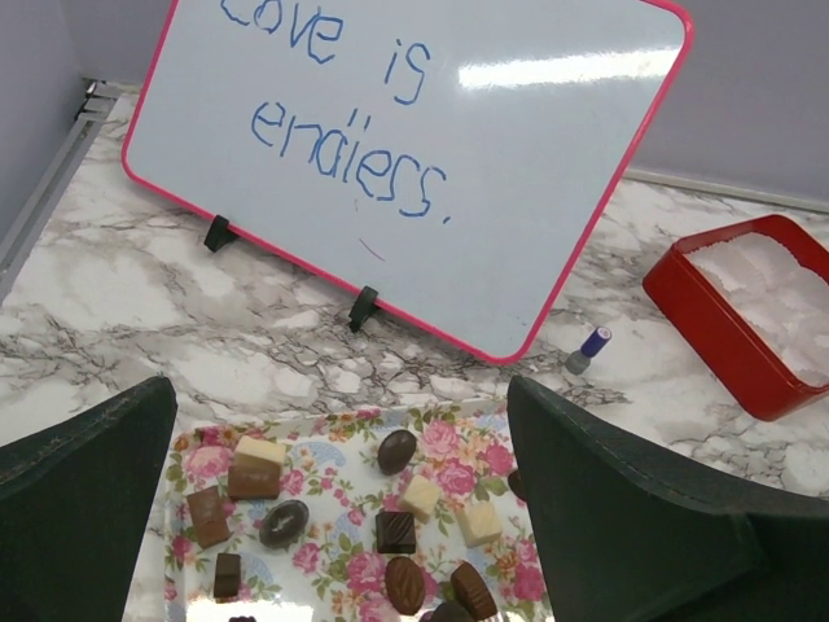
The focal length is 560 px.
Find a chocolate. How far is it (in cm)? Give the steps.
Position in the image: (394, 521)
Opposite edges: (395, 512), (395, 553)
Apparent size = 553 - 512 = 41 px
Real size ≈ 2.7 cm
Distance = focal length * real size / apparent size = 560 * 2.7 / 41 = 36.9 cm
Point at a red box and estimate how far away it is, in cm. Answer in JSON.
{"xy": [767, 389], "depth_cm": 49.5}
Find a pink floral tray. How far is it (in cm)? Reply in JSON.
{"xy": [314, 582], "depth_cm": 36.9}
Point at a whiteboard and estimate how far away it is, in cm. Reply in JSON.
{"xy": [400, 135], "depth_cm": 46.7}
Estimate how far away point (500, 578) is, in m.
0.391
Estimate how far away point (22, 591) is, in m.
0.083
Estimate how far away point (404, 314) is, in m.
0.483
